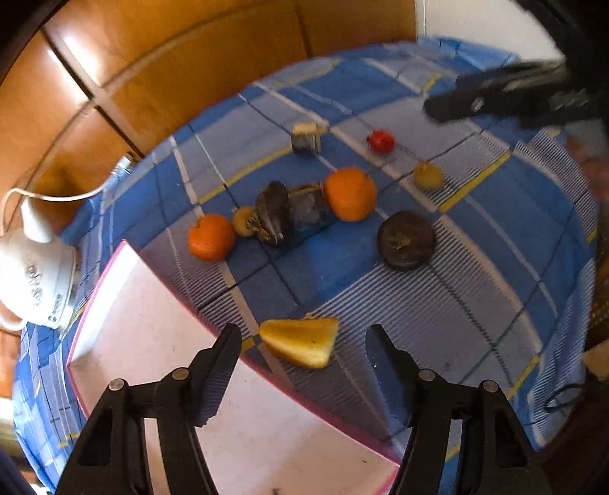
The distance of the yellow fruit wedge at pixel (x=301, y=340) from the spot at (x=468, y=300) is about 12.5 cm.
The dark round fruit at pixel (x=405, y=240) sits 14.5 cm from the camera.
Looking through the camera, the spot at (x=468, y=300) is about 13.9 cm away.
Relative to the camera, the pink-rimmed tray at pixel (x=125, y=331) sits at a depth of 18.1 cm.
Of the spot at (x=163, y=326) and the spot at (x=353, y=458), nearest the camera position is the spot at (x=353, y=458).
The distance between the lens and the yellow fruit wedge at pixel (x=301, y=340) is 12.4 cm.
